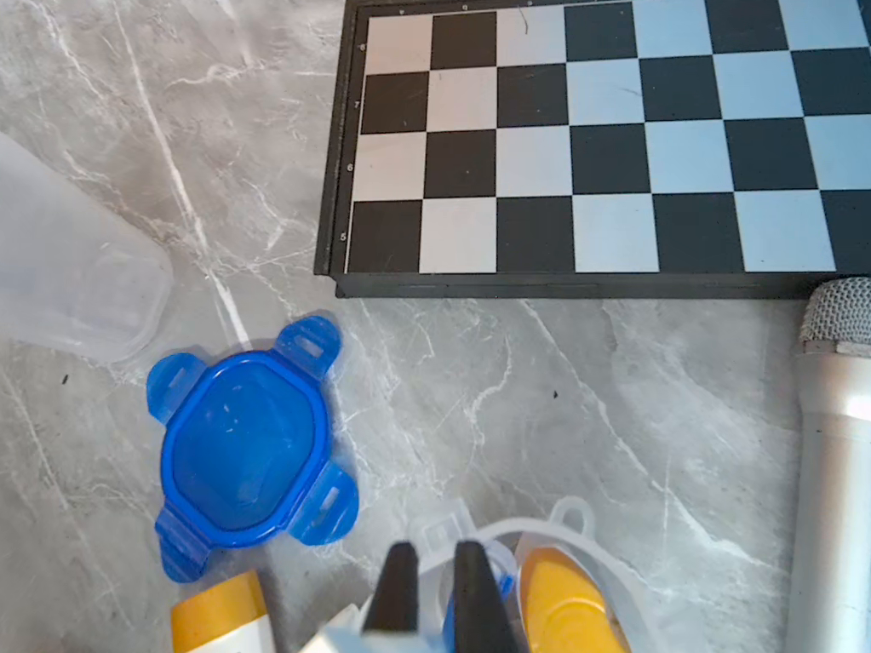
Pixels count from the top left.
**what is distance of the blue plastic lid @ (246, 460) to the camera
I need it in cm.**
27.7 centimeters.

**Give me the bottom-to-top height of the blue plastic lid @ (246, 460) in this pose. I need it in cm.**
1.5 centimeters.

